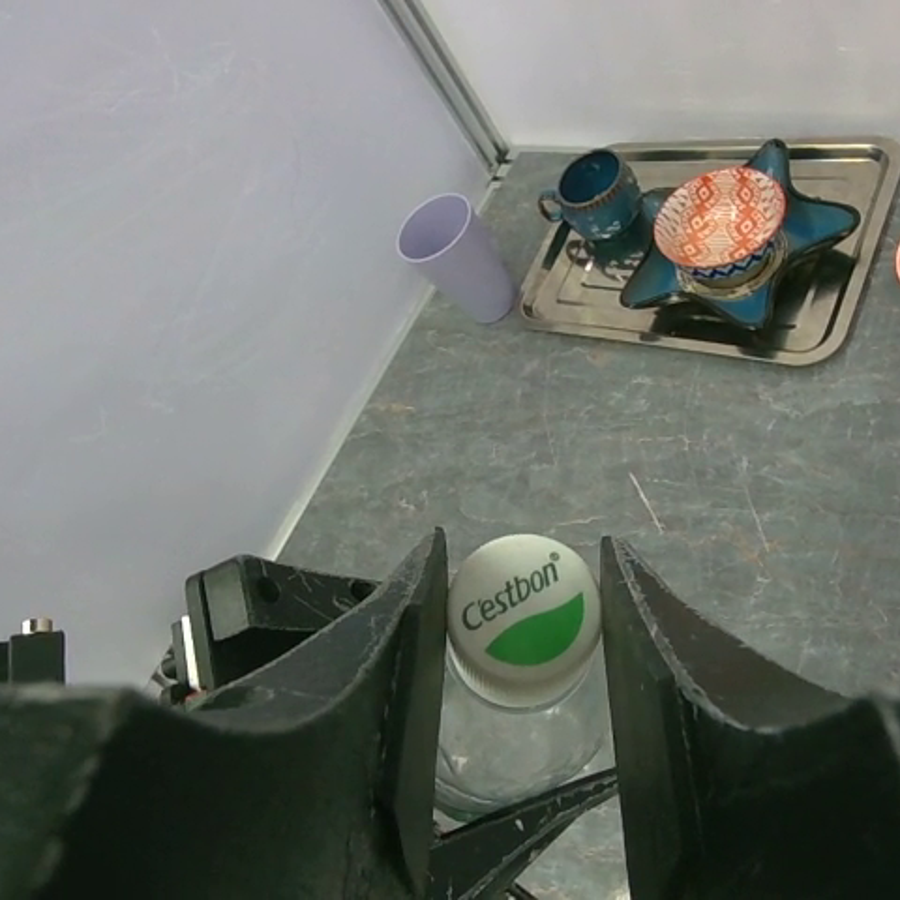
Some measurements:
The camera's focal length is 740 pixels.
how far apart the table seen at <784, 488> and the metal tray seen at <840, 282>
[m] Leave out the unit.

0.203

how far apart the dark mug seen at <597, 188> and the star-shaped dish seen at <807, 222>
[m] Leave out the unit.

0.235

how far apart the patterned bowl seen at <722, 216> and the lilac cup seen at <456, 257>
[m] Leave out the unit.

0.261

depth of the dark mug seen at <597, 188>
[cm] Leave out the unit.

79.1

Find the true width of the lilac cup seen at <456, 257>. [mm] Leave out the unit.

76

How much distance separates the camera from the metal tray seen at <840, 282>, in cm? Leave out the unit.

64.9

